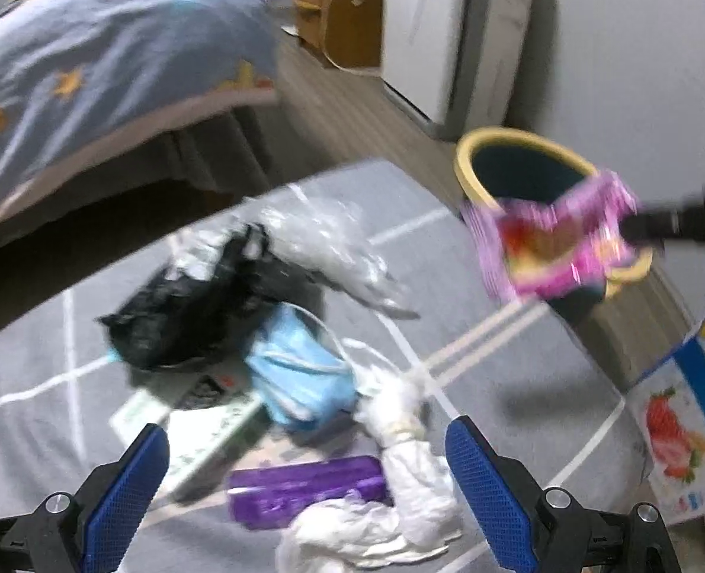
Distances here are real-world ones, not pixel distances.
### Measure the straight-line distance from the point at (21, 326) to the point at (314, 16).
146.1 cm

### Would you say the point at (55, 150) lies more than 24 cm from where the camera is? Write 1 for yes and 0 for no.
1

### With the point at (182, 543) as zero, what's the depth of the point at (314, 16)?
Just about 100.2 cm.

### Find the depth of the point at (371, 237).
32.6 cm or so.

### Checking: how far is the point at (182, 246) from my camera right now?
It's roughly 30.9 cm from the lens.

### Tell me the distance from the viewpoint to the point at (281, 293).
It's 22.8 cm away.

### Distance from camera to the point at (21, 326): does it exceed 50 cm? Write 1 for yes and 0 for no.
0

